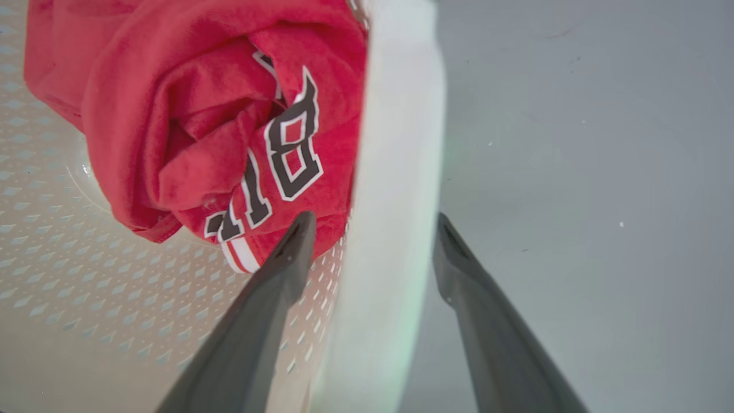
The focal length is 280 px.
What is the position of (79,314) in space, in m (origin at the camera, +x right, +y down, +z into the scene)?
(-0.184, 0.071, 0.175)

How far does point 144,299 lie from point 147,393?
2.84 inches

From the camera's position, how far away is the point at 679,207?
0.177 metres

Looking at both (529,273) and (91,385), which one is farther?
(529,273)

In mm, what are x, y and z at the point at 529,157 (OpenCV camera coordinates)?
(106, -30, 182)

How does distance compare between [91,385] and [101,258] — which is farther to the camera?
[101,258]

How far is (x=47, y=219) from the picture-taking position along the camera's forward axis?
0.733ft

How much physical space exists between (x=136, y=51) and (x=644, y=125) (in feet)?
0.880

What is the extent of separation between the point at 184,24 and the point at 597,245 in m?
0.266

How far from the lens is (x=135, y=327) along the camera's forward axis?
177 millimetres

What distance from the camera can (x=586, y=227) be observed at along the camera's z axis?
190 mm

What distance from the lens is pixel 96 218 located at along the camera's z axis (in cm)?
24.0

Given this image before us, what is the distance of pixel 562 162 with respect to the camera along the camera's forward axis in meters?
0.180

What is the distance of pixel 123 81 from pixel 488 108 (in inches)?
7.43

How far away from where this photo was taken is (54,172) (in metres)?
0.231

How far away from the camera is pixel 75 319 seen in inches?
6.76

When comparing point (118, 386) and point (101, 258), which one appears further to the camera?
point (101, 258)

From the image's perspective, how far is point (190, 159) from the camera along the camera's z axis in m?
0.132

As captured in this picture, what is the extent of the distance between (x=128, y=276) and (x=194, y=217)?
0.111 metres

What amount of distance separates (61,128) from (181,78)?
0.661 feet

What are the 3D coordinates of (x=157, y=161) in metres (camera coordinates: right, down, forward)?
(-0.097, -0.020, 0.132)
